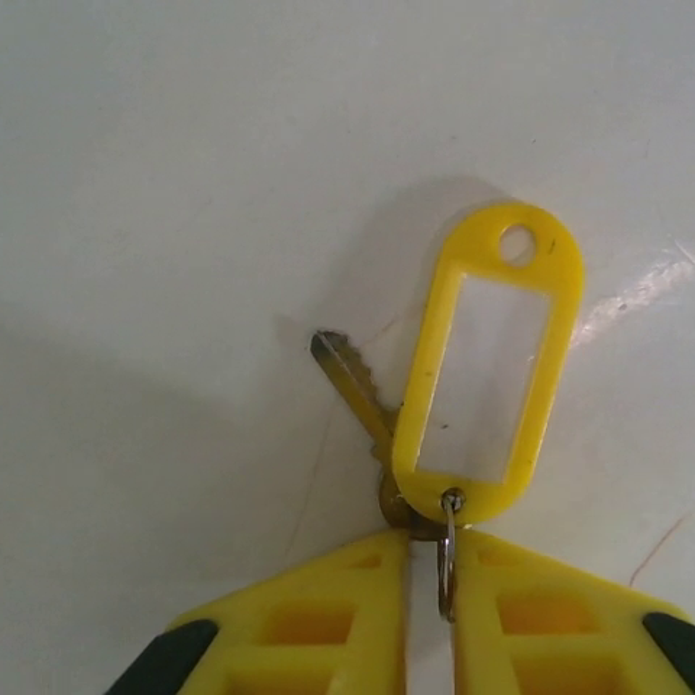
From the camera's view, would pushing the yellow plastic tag at (471,259) on its left side make it slide toward the key at (351,380)? No.
Suppose the yellow plastic tag at (471,259) gets towed away from the key at (351,380). Which side of the yellow plastic tag at (471,259) is at the back, right or left? Left.
Taking image rows numbered from the bottom, is the row of the yellow plastic tag at (471,259) minus the row of the key at (351,380) negative or positive? Positive.
Cropping in from just one edge, from which edge, bottom or top, would the yellow plastic tag at (471,259) survive longer than the key at (351,380)? Bottom.
